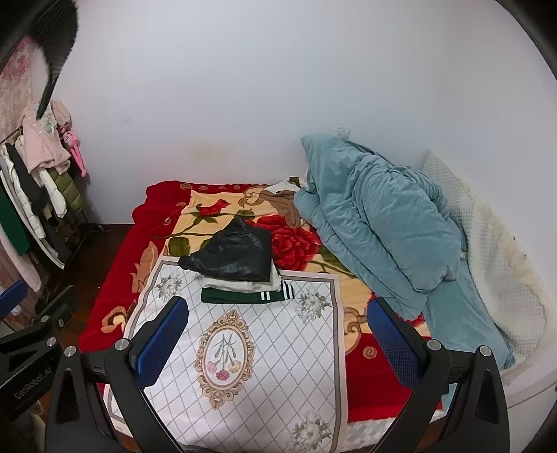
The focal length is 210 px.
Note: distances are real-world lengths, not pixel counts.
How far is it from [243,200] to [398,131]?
81.2cm

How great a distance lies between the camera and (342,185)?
741 millimetres

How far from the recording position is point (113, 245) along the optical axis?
3.824 feet

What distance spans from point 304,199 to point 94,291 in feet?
4.154

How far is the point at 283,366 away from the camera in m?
0.459

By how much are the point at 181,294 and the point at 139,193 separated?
86.4 centimetres

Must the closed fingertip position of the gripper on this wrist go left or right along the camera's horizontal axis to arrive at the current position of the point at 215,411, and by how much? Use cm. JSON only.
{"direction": "left", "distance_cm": 13.5}

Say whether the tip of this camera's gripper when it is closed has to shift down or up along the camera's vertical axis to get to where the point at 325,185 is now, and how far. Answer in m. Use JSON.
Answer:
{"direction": "up", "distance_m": 0.222}

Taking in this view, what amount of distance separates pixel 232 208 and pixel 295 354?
2.132 feet

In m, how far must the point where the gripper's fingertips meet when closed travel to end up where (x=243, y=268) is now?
0.422

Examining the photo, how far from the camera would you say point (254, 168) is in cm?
100.6

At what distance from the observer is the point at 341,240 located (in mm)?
711

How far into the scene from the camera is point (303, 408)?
14.70 inches

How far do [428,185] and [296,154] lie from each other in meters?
0.598

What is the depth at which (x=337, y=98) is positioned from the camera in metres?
0.739

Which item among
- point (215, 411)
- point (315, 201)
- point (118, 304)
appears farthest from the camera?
point (315, 201)

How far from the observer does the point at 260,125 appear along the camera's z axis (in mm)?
853

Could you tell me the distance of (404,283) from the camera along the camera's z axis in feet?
1.811

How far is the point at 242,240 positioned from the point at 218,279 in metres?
0.123

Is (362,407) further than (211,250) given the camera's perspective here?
No

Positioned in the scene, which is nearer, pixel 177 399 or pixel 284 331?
pixel 177 399

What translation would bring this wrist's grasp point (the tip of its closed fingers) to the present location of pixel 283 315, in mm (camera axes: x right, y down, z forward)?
(26, 182, 435)

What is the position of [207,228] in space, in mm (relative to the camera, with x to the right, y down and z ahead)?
(-263, -30, 821)

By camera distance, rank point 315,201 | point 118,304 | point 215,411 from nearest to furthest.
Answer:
point 215,411 < point 118,304 < point 315,201

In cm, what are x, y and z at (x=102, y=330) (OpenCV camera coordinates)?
(-52.6, 28.9, 44.9)

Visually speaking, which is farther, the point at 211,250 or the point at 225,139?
the point at 225,139

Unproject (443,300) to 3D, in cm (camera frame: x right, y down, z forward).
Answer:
(56.6, 21.7, 52.7)
